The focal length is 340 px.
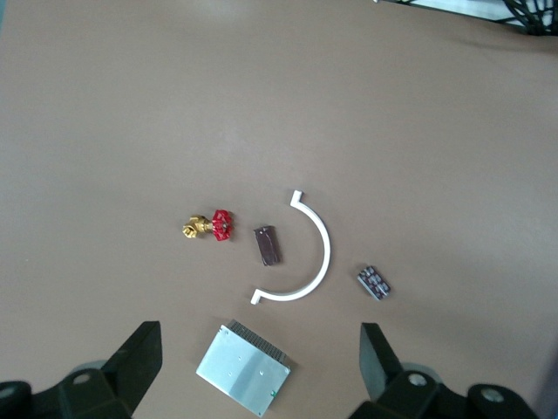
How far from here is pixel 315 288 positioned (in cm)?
55.6

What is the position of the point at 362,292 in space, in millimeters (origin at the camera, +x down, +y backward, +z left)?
(128, -542, -129)

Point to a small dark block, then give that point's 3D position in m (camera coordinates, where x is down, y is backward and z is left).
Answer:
(374, 283), at (0.106, -0.511, -0.140)

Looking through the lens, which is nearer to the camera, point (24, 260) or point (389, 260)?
point (389, 260)

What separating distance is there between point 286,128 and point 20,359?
0.686 m

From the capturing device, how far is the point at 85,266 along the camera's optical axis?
63.2 centimetres

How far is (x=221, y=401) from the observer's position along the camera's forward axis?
594 mm

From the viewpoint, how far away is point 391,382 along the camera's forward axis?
0.350 feet

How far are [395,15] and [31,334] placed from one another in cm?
87.1

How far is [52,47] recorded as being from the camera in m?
0.625

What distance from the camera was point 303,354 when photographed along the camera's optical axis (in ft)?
1.849

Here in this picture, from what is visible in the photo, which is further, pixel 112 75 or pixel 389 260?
pixel 112 75

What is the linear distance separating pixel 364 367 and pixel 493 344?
1.590 ft

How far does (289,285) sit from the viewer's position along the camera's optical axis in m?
0.563

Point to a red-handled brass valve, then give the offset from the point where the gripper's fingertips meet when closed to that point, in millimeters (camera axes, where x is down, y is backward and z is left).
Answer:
[211,227], offset (-39, -392, 105)

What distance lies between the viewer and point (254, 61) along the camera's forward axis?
55.8 centimetres

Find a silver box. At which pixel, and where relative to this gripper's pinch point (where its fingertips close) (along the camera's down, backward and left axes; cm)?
(243, 368), offset (18.9, -37.9, 5.1)

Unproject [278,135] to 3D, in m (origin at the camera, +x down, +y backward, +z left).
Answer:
(-0.127, -0.556, 0.005)

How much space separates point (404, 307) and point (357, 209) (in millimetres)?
171

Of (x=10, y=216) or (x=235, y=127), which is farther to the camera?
(x=10, y=216)

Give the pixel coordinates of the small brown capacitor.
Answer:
(268, 245)
